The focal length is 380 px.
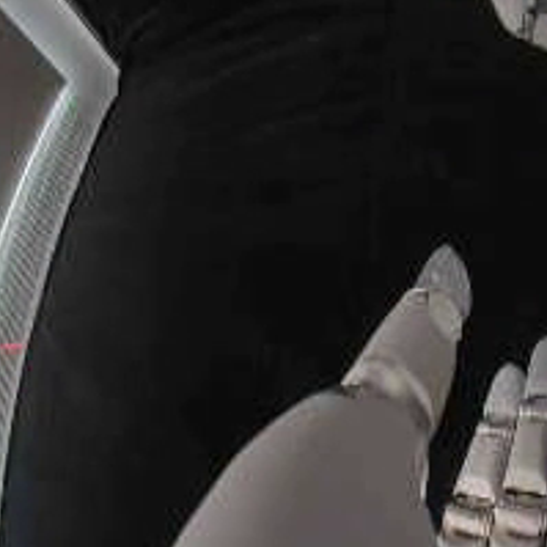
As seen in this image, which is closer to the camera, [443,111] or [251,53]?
[443,111]

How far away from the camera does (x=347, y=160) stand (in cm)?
85.5

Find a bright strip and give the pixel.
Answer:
[1, 399]

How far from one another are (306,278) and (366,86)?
1.536 feet

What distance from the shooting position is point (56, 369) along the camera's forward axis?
105.9 cm

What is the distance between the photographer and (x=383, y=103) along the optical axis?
89.3 centimetres

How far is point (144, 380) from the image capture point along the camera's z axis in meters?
0.87

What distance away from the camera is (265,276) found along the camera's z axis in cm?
81.9

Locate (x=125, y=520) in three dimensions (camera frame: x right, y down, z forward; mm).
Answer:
(-348, 392, 733)

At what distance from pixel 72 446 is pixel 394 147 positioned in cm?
96.1

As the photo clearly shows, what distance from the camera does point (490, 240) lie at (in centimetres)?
60.1

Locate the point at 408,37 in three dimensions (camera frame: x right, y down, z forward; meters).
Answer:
(0.329, -0.551, 0.986)

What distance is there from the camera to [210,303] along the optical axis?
864mm

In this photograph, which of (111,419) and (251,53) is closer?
(111,419)

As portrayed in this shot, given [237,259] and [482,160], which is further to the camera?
[237,259]

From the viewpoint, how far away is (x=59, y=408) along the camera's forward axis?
98.5 centimetres

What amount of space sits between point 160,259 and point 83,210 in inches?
22.60

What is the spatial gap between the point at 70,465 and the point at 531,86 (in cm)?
132.3
